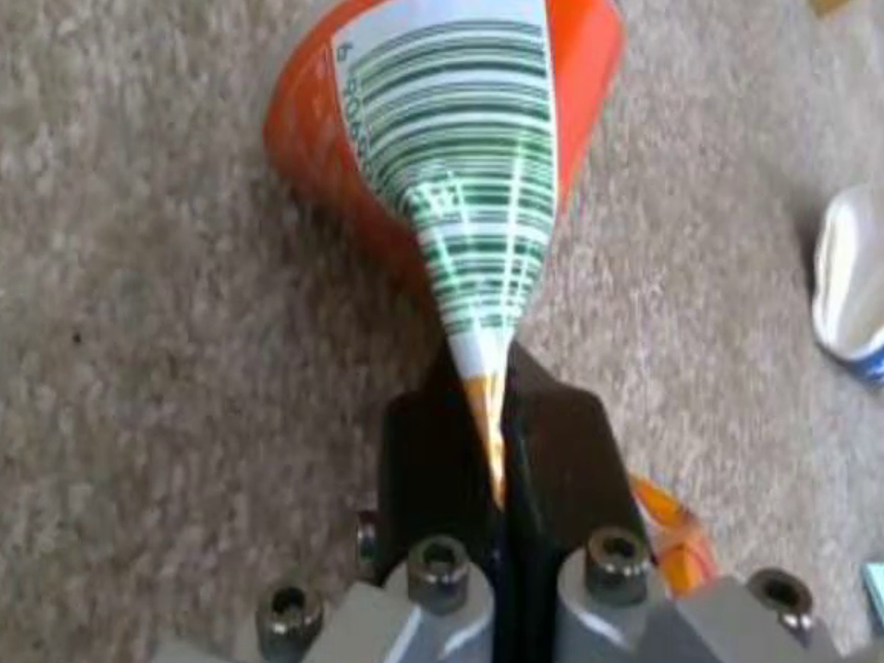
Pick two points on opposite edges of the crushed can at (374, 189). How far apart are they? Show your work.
Real span ≈ 5.0 cm
Edge pixels: (273, 163), (551, 236)
Span in pixels = √((551 - 273)² + (236 - 163)²) = 287 px
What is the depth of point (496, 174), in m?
0.113
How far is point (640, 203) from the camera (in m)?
0.238
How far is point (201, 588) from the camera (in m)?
0.111
